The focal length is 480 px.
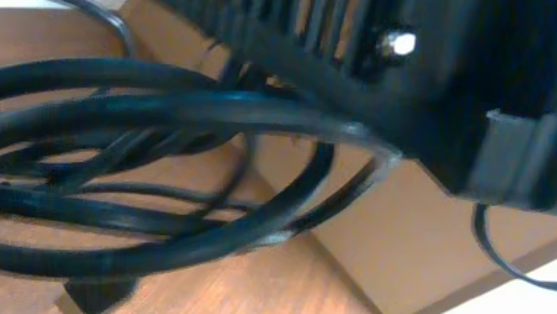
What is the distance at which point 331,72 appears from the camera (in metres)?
0.12

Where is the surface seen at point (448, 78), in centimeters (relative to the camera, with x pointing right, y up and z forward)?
(3.7, 1.7, 11.0)

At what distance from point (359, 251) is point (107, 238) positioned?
1.753ft

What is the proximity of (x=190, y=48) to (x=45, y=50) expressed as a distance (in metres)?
0.31

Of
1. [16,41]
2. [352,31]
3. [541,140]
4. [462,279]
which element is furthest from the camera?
[462,279]

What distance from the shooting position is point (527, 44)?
10.2 centimetres

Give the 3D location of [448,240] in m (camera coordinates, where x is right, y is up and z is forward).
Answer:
(0.297, -0.148, 0.864)

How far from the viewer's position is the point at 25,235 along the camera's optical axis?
17.55 inches

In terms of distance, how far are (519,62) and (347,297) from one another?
0.83m

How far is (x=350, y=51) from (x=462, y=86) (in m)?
0.03

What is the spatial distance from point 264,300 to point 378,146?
607 millimetres

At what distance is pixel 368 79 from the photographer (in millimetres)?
117

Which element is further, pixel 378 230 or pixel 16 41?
pixel 378 230

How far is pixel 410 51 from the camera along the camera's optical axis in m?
0.11

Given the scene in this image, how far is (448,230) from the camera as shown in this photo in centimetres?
85.9

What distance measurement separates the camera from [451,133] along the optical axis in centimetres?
10.7

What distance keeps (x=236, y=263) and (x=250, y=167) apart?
0.27 m

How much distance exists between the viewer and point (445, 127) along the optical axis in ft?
0.36

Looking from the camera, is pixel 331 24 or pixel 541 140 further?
pixel 331 24

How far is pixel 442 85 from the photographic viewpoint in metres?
0.11

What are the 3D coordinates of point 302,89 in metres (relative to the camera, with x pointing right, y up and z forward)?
(0.006, 0.016, 0.119)

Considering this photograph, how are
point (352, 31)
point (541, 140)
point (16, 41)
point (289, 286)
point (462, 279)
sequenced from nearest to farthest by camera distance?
point (541, 140)
point (352, 31)
point (16, 41)
point (289, 286)
point (462, 279)

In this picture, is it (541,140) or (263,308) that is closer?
(541,140)
